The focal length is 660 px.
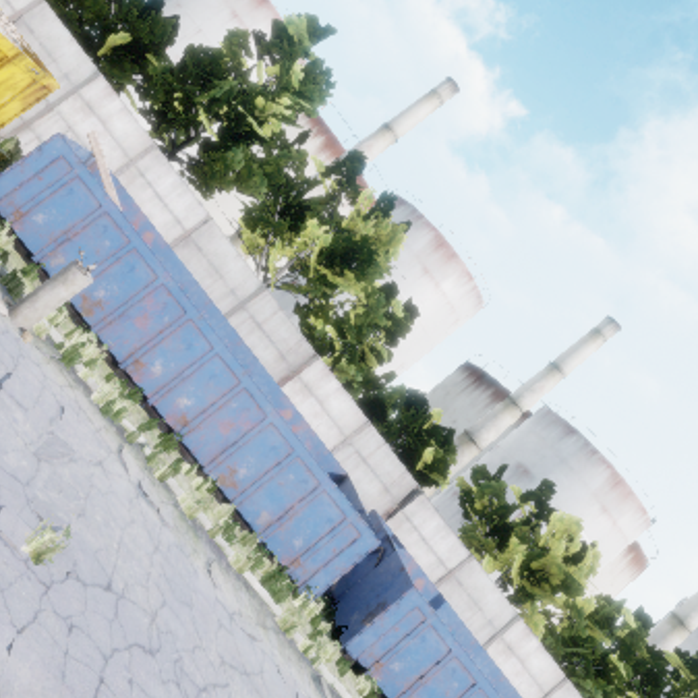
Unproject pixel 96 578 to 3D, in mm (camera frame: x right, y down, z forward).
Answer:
(-3170, 2760, 8722)

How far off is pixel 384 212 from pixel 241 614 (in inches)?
646

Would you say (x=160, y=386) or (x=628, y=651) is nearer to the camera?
(x=160, y=386)

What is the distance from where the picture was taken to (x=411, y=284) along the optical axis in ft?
174

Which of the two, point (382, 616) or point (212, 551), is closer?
point (212, 551)

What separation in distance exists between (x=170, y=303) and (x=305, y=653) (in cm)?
752

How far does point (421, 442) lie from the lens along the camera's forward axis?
2849cm

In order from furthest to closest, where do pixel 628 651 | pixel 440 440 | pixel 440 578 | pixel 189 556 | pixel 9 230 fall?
pixel 628 651
pixel 440 440
pixel 440 578
pixel 9 230
pixel 189 556

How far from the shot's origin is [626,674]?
1251 inches

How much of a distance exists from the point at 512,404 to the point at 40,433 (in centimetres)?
5180

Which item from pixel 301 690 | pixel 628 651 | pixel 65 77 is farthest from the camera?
pixel 628 651

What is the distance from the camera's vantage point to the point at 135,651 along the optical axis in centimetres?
855

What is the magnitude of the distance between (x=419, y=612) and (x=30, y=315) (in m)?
11.1

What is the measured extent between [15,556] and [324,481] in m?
8.92

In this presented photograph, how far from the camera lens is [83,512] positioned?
9.48 m

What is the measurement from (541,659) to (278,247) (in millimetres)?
17226

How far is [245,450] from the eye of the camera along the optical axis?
50.7ft

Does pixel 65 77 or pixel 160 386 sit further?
pixel 65 77

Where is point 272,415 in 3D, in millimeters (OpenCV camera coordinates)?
(-1774, 1361, 15359)

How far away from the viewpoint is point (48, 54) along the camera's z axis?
63.6 ft

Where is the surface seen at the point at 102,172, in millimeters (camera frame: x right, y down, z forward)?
(-6544, -4696, 16693)

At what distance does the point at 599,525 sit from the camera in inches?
2331

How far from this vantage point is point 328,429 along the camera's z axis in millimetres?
22985
